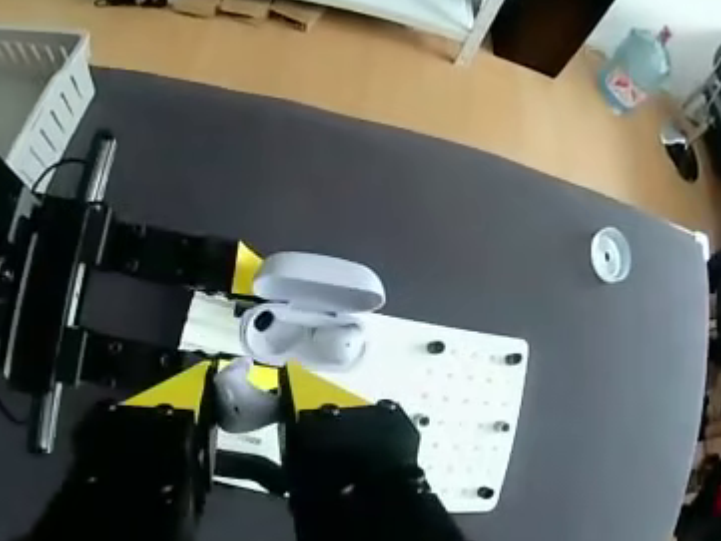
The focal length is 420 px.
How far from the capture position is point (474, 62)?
1470 millimetres

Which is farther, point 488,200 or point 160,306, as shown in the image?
point 488,200

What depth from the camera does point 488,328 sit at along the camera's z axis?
0.374 m

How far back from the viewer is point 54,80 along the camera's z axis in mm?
254

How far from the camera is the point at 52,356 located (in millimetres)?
119

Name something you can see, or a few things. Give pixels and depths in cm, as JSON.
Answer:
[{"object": "open case", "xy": [316, 304], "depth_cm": 15.7}, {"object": "white earbud", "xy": [240, 396], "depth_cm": 9.9}]

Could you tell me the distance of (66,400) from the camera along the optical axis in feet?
0.884

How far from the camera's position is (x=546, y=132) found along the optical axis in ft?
4.793

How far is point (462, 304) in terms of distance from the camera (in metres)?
0.373

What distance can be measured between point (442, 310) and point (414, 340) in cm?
4.0

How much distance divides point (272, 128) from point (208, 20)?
1.246 metres

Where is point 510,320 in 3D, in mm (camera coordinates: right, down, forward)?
(143, 49, 382)

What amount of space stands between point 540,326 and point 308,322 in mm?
307

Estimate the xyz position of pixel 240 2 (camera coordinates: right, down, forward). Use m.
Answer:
(-0.393, -0.967, 1.262)

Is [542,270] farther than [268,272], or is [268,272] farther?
[542,270]

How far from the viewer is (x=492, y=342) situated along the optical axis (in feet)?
1.196

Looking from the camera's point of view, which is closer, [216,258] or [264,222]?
[216,258]

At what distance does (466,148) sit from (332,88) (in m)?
1.000
